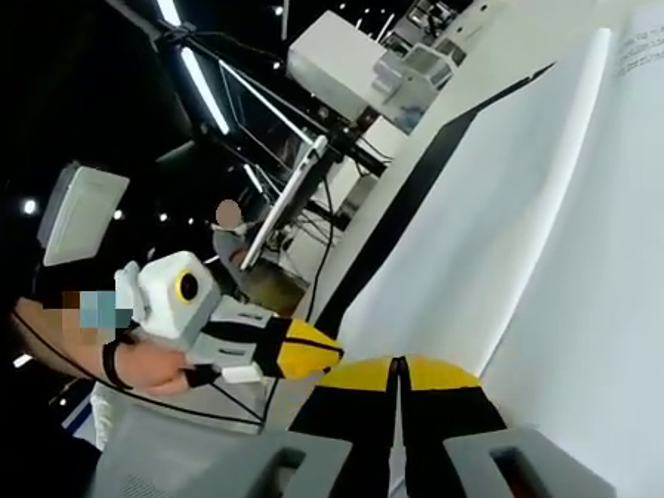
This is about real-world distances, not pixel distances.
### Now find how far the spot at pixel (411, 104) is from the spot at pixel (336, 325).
394.5 centimeters

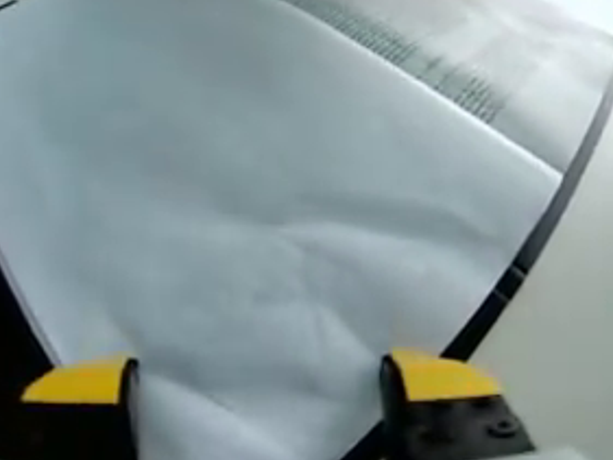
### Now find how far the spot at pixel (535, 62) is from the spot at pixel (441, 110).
8.8 centimeters

